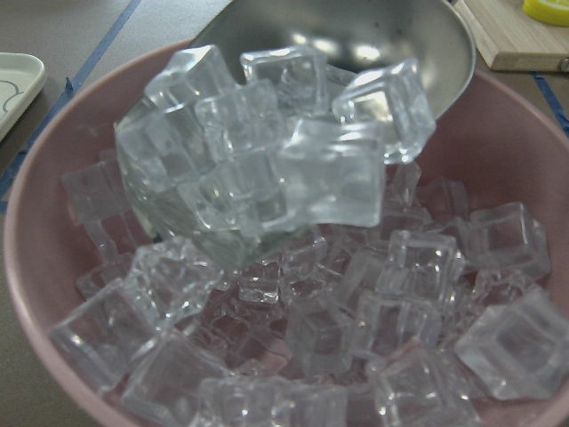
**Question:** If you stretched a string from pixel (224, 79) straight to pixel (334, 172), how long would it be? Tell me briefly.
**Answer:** I'd say 0.045m.

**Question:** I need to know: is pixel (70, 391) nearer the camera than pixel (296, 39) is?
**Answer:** Yes

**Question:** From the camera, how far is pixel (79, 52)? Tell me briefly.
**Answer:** I'd say 0.374m.

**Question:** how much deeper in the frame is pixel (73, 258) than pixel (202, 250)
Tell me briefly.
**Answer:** Close to 0.044m.

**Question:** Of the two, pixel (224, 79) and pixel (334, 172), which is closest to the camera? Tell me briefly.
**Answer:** Pixel (334, 172) sits closer.

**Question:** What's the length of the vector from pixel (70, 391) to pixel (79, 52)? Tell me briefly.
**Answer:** It's about 0.359m.

